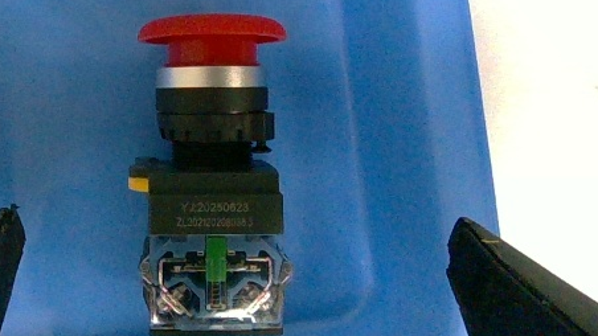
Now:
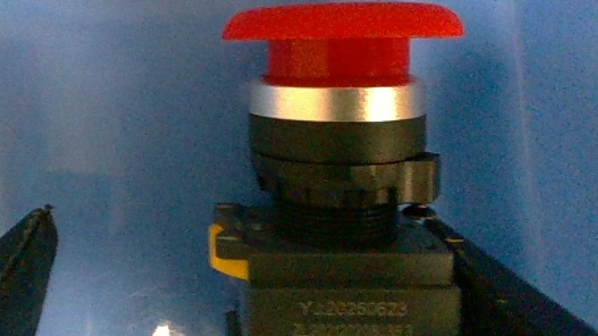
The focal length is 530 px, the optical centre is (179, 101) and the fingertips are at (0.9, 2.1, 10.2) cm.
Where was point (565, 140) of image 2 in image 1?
[373, 127]
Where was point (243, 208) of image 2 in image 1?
[156, 159]
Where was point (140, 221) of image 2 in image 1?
[84, 171]
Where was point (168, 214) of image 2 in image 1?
[103, 168]
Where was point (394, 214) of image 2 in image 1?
[247, 151]
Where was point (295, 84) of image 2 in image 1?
[184, 65]
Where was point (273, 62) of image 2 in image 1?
[170, 54]
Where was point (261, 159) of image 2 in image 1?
[161, 116]
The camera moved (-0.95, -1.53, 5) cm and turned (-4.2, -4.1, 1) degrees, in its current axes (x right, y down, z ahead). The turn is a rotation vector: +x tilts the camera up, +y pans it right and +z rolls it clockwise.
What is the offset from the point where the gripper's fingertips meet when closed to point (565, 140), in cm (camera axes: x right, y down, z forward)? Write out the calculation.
Same point in image 1: (373, 127)
Lens distortion: small
Without the rotation = (373, 127) rotated by (4.2, 4.1, -1) degrees = (417, 84)
Parallax in x = 417 − 565 = -148 px
Pixels from centre = 417 − 179 = 238 px
Depth = (focal length × move right − pixels from centre × move ahead) / parallax = (530 × (-0.95) − 238 × 5) / (-148) = (-503.5 − 1190) / (-148) = -1693.5 / (-148) = 11.4 cm
Right of the camera = (x − centre x) × depth / focal length = (565 − 179) × 11.4 / 530 = 8.3 cm
Down from the camera = (y − centre y) × depth / focal length = (140 − 101) × 11.4 / 530 = 0.8 cm
Offset = (right, down, depth) − fingertips = (8.3, 0.8, 11.4) − (0.9, 2.1, 10.2) = (7.4, -1.3, 1.2) cm
Would the fingertips close on that exact spot? no
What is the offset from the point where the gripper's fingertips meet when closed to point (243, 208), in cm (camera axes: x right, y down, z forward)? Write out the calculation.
Same point in image 1: (156, 159)
Lens distortion: small
Without the rotation = (156, 159) rotated by (4.2, 4.1, -1) degrees = (195, 120)
Parallax in y = 120 − 208 = -88 px
Pixels from centre = 120 − 101 = 19 px
Depth = (focal length × move down − pixels from centre × move ahead) / parallax = (530 × (-1.53) − 19 × 5) / (-88) = (-810.9 − 95) / (-88) = -905.9 / (-88) = 10.3 cm
Right of the camera = (x − centre x) × depth / focal length = (243 − 179) × 10.3 / 530 = 1.2 cm
Down from the camera = (y − centre y) × depth / focal length = (208 − 101) × 10.3 / 530 = 2.1 cm
Offset = (right, down, depth) − fingertips = (1.2, 2.1, 10.3) − (0.9, 2.1, 10.2) = (0.3, 0.0, 0.1) cm
Would the fingertips close on that exact spot? yes
